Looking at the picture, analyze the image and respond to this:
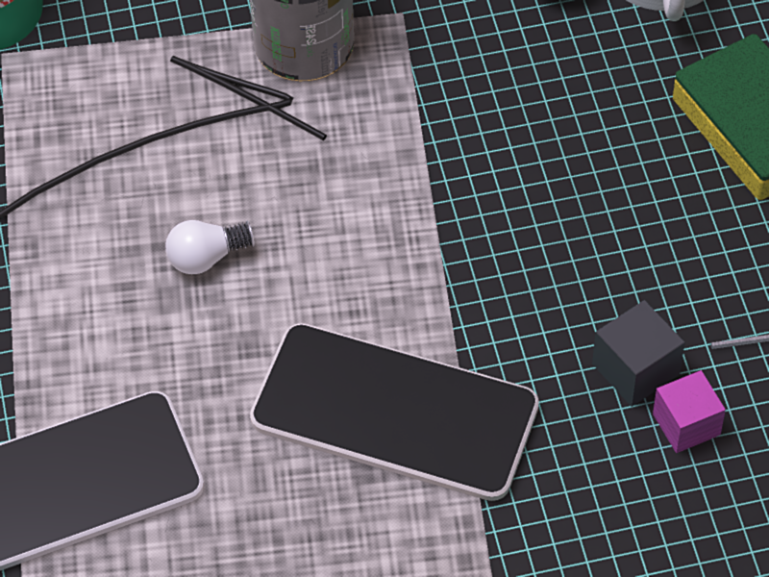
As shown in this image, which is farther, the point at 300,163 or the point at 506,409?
the point at 300,163

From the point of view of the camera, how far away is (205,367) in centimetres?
145.7

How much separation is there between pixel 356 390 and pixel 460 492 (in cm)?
9.0

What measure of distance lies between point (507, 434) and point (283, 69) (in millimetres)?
303

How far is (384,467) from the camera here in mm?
1413

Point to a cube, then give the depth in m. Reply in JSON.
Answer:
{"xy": [688, 412], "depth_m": 1.402}

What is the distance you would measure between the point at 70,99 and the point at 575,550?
1.493 feet

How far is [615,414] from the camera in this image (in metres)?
1.436

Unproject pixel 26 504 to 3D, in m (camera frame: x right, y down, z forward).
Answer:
(-0.207, 0.125, 1.398)

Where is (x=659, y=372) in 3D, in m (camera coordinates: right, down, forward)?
(0.163, 0.050, 1.428)

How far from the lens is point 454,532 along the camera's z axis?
1393mm

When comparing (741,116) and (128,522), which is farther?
(741,116)

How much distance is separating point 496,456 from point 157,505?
199 mm

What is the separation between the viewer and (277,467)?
1.418 meters

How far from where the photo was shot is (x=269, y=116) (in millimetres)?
1561

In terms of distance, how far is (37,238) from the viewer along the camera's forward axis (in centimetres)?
151.1

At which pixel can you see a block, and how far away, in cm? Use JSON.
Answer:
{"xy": [637, 353], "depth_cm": 141.6}

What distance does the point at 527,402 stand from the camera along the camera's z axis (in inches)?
56.32

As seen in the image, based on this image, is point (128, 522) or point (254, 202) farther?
point (254, 202)
